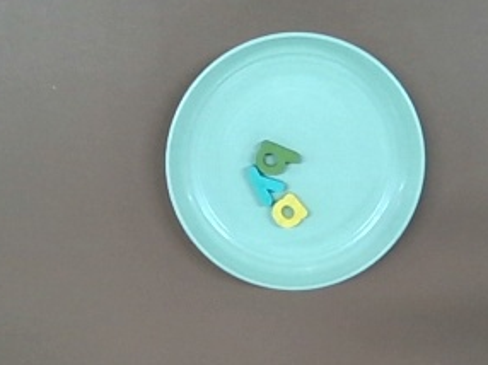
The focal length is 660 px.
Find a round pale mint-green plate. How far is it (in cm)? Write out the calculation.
Pixel: (313, 94)
Opposite edges: (166, 161), (424, 161)
Apparent span = 424 - 166 = 258 px
True span ~ 19.8 cm
Depth = focal length * true span / apparent span = 660 * 19.8 / 258 = 50.7 cm
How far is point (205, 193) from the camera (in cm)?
53.2
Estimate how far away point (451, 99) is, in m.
0.516
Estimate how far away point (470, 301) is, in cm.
55.7
